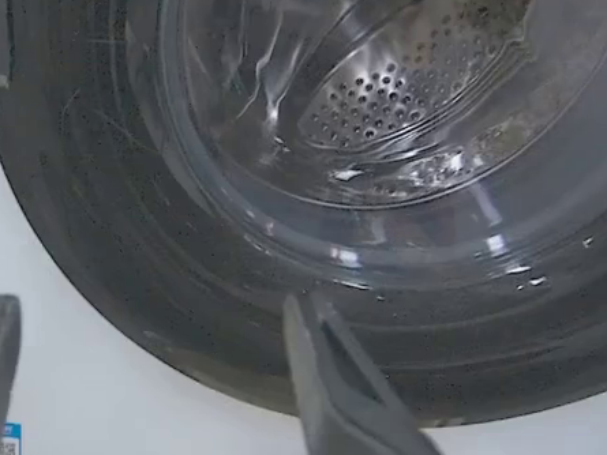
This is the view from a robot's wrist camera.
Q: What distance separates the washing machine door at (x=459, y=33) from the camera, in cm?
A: 43.1cm
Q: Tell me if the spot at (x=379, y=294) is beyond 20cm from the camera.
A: Yes
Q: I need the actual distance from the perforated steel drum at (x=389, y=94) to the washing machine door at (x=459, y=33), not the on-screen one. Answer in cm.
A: 5.2cm
